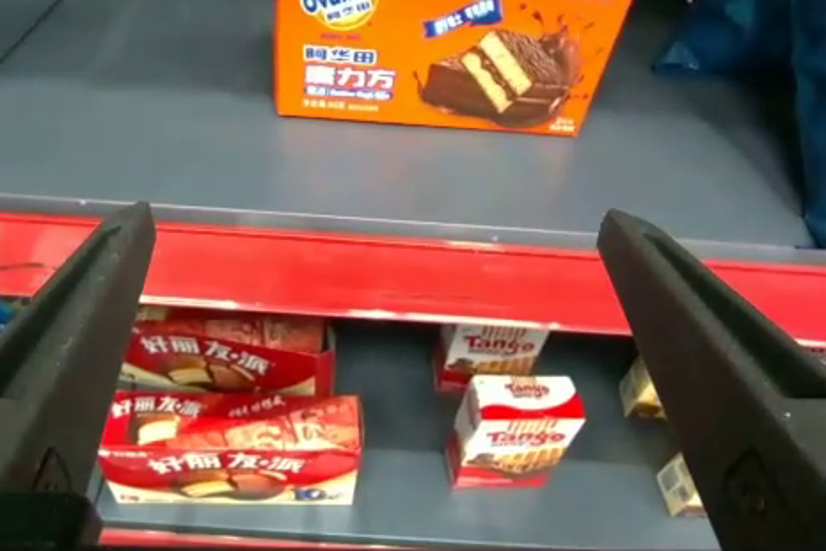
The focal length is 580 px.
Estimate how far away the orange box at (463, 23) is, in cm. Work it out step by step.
Real span ~ 16.7 cm
Edges: (277, 10), (617, 34)
Span in pixels = sqrt((617 - 277)**2 + (34 - 10)**2) = 341 px
Depth = focal length * real span / span in pixels = 580 * 16.7 / 341 = 28.4 cm
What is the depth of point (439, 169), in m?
0.293
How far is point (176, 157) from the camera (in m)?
0.283
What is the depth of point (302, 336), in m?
0.549
